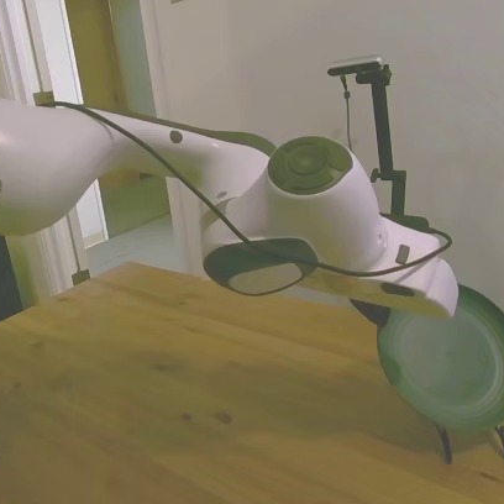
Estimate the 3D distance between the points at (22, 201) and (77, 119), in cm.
9.4
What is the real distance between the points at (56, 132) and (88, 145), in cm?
3.2
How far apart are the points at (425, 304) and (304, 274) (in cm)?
15.6
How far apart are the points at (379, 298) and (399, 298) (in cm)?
2.6
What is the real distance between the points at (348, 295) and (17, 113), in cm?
42.0
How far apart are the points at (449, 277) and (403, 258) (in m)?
0.058
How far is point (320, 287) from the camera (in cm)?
60.0
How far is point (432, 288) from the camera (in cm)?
48.4
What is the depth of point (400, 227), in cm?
50.2
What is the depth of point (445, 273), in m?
0.493
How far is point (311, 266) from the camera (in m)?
0.456
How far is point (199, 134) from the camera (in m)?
0.516
